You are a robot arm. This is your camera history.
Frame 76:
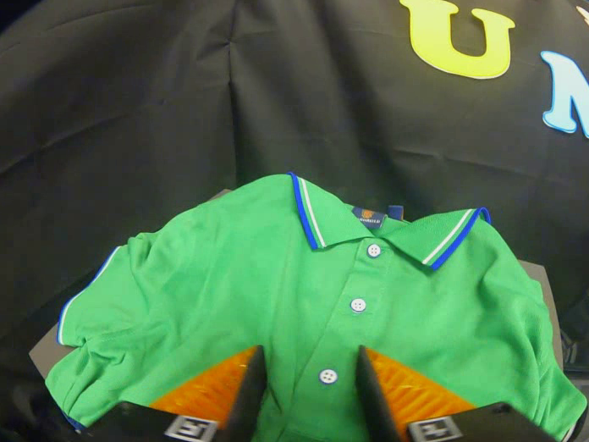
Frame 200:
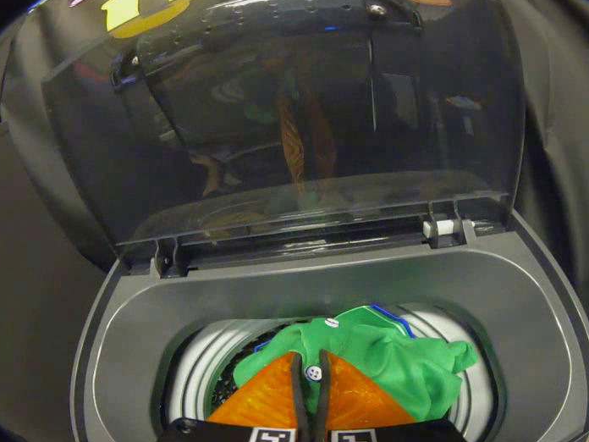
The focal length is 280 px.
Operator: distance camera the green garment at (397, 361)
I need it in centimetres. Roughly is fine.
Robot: The camera sees the green garment at (397, 361) at a depth of 12 centimeters.
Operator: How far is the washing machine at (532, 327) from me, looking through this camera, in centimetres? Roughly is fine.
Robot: In this image, the depth of the washing machine at (532, 327) is roughly 12 centimeters.
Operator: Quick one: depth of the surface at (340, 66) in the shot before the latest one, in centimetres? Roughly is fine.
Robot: The surface at (340, 66) in the shot before the latest one sits 60 centimeters from the camera.
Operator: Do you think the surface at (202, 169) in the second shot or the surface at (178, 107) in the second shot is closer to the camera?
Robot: The nearer to the camera, of the surface at (202, 169) in the second shot and the surface at (178, 107) in the second shot, is the surface at (178, 107) in the second shot.
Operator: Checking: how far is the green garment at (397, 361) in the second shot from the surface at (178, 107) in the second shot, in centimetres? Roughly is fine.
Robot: The estimated distance from the surface at (178, 107) in the second shot to the green garment at (397, 361) in the second shot is 21 centimeters.
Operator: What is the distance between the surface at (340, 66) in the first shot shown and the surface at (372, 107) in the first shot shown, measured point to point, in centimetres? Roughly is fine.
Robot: From the surface at (340, 66) in the first shot shown to the surface at (372, 107) in the first shot shown it is 15 centimeters.
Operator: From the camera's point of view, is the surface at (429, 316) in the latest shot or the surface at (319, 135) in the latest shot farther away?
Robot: Measured from the camera, the farther of the surface at (319, 135) in the latest shot and the surface at (429, 316) in the latest shot is the surface at (429, 316) in the latest shot.
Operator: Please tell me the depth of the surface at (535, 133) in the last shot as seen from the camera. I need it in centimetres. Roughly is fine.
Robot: The depth at the surface at (535, 133) in the last shot is 46 centimeters.
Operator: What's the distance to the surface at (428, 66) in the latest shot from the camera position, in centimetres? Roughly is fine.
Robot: The surface at (428, 66) in the latest shot is at a depth of 13 centimeters.
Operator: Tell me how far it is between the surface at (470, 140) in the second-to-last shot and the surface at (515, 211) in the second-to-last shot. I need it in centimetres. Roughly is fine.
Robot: The real-world distance between the surface at (470, 140) in the second-to-last shot and the surface at (515, 211) in the second-to-last shot is approximately 27 centimeters.
